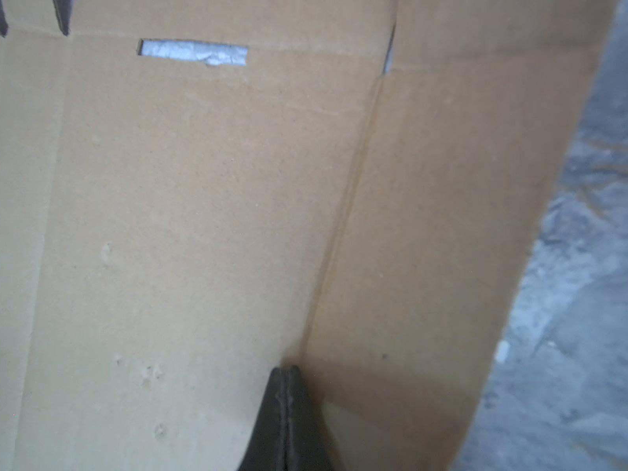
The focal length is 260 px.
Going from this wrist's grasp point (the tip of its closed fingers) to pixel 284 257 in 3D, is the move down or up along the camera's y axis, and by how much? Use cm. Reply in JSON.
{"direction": "up", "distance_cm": 4.1}

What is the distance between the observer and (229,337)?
101 millimetres

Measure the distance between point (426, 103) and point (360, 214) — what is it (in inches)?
1.48

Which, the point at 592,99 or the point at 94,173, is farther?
the point at 94,173

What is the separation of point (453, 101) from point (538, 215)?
0.127 feet

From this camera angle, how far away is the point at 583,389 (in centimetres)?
7.9

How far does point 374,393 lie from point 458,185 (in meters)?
0.07

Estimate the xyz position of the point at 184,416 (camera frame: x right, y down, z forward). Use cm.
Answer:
(-5.5, 7.1, 10.6)

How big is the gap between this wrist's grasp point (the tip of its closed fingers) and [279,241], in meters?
0.05

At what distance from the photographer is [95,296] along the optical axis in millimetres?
114

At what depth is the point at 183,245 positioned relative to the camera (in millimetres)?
103

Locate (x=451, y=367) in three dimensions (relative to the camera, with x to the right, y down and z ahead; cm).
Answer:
(4.2, 3.8, 8.7)

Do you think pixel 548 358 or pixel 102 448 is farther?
pixel 102 448

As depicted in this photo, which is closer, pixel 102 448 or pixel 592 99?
pixel 592 99

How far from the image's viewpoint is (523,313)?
0.08 m

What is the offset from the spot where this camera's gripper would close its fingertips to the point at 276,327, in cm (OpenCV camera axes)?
(-0.2, -1.7, 0.3)

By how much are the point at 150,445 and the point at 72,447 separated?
0.05 metres

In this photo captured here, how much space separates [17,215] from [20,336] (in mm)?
62

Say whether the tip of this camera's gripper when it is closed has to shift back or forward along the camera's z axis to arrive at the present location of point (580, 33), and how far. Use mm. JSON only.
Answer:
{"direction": "back", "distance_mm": 17}

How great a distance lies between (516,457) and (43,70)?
241 mm

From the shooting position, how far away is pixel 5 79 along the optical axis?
0.12m

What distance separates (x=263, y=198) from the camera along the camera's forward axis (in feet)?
0.32

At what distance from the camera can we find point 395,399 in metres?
0.09

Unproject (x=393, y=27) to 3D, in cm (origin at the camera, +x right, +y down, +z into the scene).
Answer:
(2.5, -6.2, 8.6)

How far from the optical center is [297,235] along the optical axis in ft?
0.31
